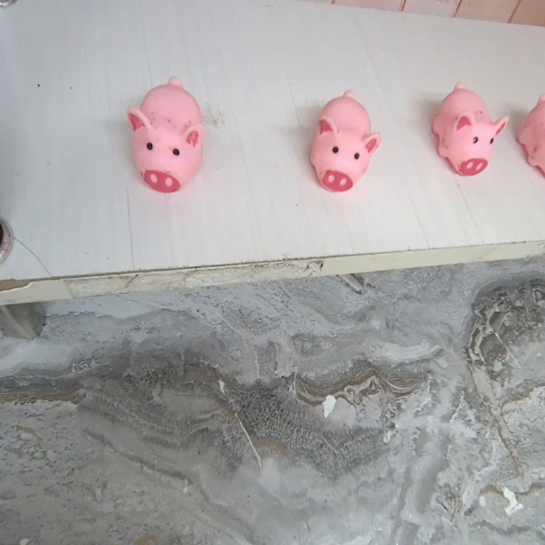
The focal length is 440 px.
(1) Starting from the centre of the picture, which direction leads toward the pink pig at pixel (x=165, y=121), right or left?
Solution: left
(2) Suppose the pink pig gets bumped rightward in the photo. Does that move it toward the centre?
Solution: yes
